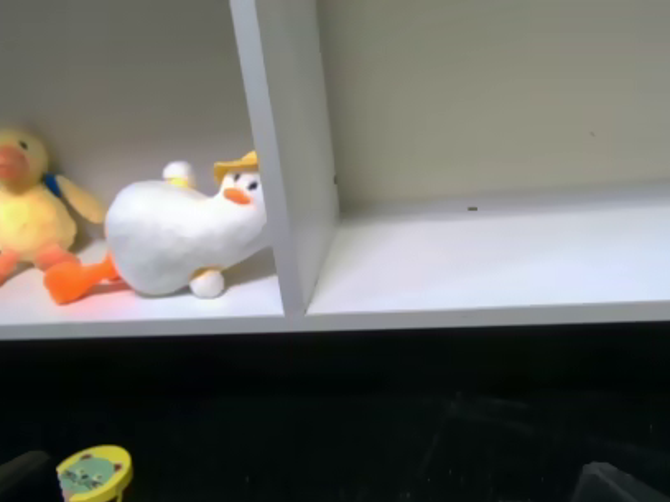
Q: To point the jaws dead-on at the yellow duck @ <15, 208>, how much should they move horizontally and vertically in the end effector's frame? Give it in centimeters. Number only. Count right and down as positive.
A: [-24.1, 6.0]
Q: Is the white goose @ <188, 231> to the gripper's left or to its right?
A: left
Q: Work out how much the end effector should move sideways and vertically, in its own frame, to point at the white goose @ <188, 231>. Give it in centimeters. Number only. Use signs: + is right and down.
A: [-8.8, 5.1]
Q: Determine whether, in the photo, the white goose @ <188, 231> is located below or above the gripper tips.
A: above
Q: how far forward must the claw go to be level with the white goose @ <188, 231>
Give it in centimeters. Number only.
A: 25.4
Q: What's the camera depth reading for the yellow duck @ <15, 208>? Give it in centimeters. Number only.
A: 41.8
